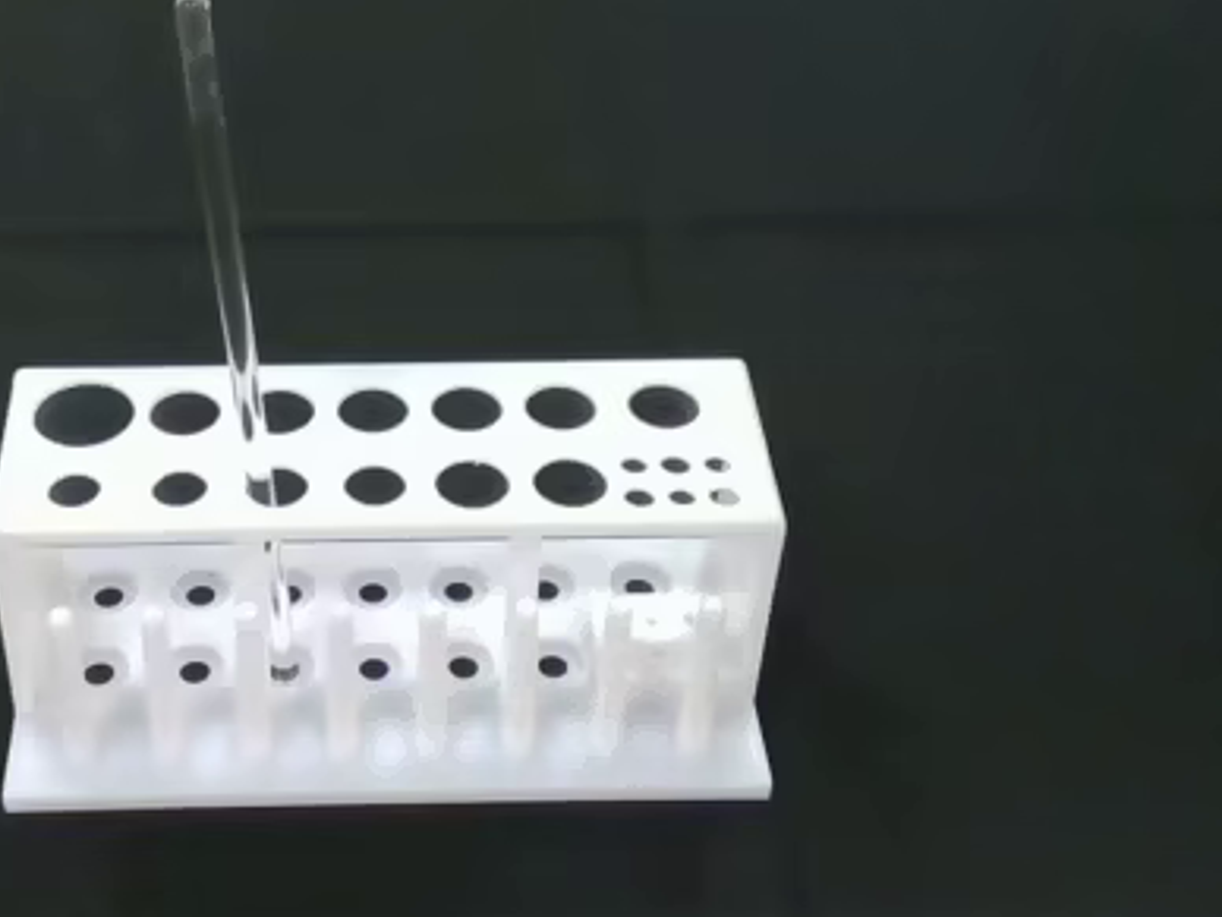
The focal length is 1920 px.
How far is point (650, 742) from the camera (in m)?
0.59
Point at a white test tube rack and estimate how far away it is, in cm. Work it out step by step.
Location: (530, 553)
Opposite edges: (383, 367), (390, 802)
Size in pixels = sqrt((390 - 383)^2 + (802 - 367)^2) = 435 px
Physical size: about 13.1 cm
Distance = focal length * physical size / size in pixels = 1920 * 13.1 / 435 = 57.8 cm
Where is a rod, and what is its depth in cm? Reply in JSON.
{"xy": [193, 11], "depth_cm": 45.5}
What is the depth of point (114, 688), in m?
0.60
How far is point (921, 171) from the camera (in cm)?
82.9
